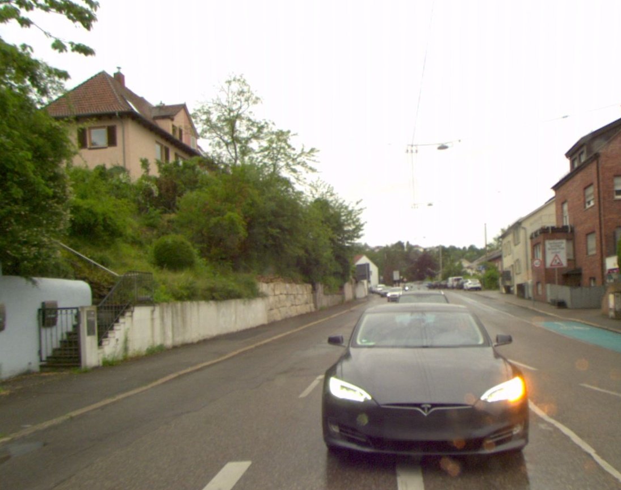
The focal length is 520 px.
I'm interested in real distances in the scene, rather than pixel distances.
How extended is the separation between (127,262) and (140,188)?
33.1ft

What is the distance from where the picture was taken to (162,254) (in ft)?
65.2

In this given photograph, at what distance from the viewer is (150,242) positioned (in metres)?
22.9

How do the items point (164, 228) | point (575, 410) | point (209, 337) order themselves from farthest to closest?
point (164, 228)
point (209, 337)
point (575, 410)

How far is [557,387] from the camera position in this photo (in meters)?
8.42

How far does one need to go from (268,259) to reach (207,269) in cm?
923

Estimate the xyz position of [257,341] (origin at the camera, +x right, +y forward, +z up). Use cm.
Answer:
(-184, 1859, -352)

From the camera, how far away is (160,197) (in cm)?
2861

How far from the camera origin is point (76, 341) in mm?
12885

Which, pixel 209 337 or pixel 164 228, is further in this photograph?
pixel 164 228

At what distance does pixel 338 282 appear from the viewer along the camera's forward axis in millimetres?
47966

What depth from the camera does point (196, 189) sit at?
28.5 metres

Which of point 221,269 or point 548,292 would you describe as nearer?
point 221,269

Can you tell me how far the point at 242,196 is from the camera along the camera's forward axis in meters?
25.1

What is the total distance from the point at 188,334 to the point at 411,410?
13860 millimetres

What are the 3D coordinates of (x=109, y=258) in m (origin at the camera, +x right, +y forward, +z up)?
(-5.95, 16.20, -0.50)

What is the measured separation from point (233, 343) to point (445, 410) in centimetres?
1468

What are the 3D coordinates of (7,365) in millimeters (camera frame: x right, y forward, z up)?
(-6390, 11404, -2623)

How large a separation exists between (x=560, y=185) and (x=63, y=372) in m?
34.5

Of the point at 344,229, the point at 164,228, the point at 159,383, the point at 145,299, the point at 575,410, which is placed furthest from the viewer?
the point at 344,229

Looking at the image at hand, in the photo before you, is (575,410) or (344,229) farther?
(344,229)

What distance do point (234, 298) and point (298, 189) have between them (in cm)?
1655

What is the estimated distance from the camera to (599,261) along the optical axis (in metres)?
28.6
